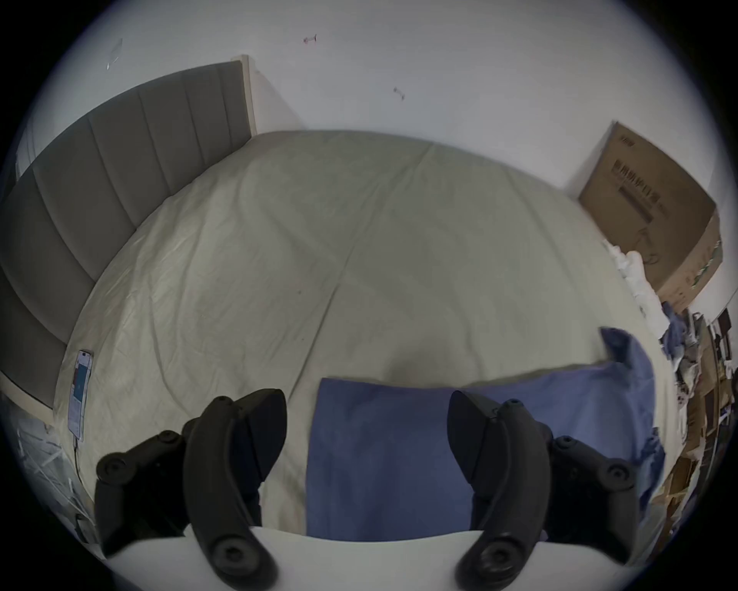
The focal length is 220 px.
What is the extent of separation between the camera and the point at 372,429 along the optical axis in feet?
0.525

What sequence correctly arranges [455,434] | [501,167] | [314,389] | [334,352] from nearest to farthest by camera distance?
1. [455,434]
2. [314,389]
3. [334,352]
4. [501,167]

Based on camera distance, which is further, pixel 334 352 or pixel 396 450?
pixel 334 352

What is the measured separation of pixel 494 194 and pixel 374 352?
484 mm

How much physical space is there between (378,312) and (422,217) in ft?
0.640

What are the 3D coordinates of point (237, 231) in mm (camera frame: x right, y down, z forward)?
(-205, -101, 291)

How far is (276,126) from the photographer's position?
67.5 cm

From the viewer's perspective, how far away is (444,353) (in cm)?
20.6

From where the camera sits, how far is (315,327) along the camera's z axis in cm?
21.3

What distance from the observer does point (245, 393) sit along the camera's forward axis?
16.7 cm

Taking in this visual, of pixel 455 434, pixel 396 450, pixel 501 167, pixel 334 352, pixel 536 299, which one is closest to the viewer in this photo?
pixel 455 434

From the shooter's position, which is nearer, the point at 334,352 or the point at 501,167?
the point at 334,352

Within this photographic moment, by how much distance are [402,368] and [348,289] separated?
0.340ft

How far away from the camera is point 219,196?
0.359m

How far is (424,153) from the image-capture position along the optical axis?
1.798ft

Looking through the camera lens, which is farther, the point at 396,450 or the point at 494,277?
the point at 494,277

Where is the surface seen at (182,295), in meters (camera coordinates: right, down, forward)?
(-0.246, -0.002, 0.219)

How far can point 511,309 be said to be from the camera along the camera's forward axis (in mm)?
242

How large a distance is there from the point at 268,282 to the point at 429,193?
333 millimetres

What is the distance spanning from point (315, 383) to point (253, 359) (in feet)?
0.216

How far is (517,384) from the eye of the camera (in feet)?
0.608

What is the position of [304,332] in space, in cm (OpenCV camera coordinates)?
(-6.4, 3.6, 20.8)

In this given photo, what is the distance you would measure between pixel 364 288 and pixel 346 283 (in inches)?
0.88
